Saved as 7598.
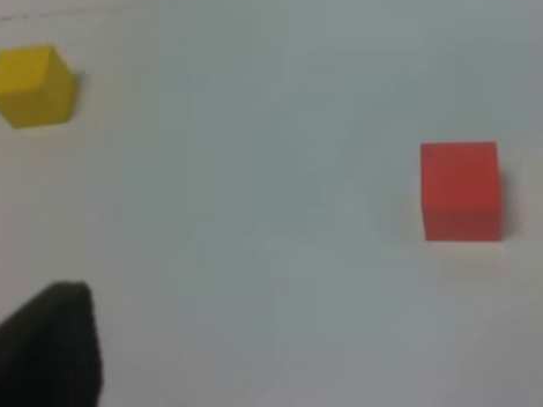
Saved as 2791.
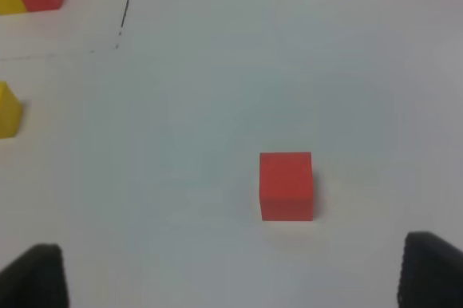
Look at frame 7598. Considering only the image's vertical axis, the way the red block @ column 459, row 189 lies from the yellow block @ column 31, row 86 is down.
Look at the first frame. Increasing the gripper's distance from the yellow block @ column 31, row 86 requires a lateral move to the right.
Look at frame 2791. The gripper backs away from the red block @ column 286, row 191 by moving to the left.
